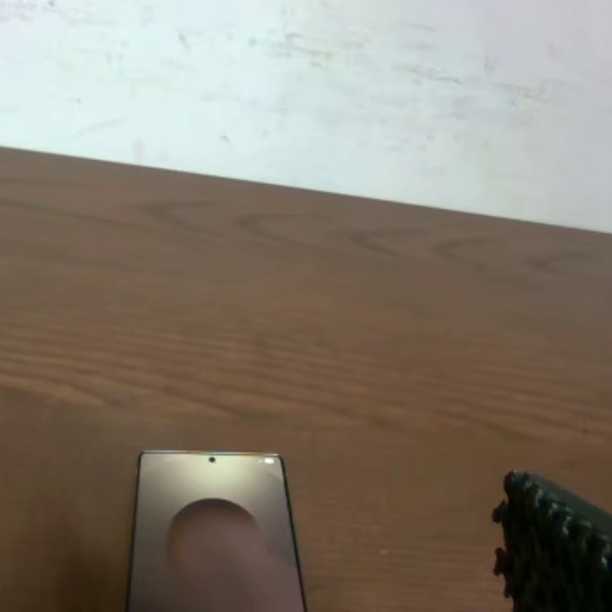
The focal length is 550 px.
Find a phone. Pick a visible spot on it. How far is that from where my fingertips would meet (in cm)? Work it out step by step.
Where the fingertips would meet: pixel (238, 502), depth: about 9.5 cm
Phone: pixel (215, 560), depth: about 25.7 cm
Ahead = object depth - fingertip depth = 25.7 - 9.5 = 16.2 cm
Right of the fingertips: about -1.2 cm
Down from the fingertips: about 8.4 cm
Distance = sqrt(ahead^2 + right^2 + down^2) = sqrt(16.2^2 + (-1.2)^2 + 8.4^2) = 18.3 cm
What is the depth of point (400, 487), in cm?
30.7
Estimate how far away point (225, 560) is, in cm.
25.7
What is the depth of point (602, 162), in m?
0.601
